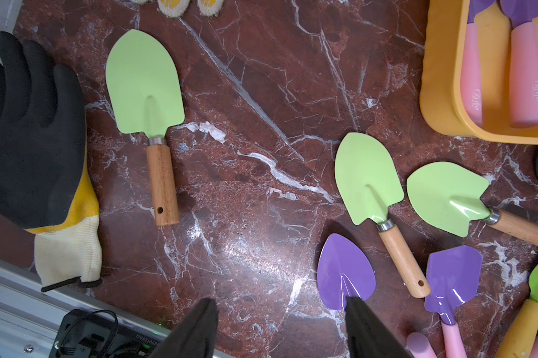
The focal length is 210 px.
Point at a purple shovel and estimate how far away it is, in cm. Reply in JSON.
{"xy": [345, 272], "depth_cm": 26.0}
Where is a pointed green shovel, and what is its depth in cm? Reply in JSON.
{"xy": [143, 83], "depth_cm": 22.7}
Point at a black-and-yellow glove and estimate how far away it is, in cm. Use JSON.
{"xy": [33, 179], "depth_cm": 21.2}
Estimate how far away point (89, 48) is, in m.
0.225
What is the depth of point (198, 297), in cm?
26.5
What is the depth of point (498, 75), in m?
0.243
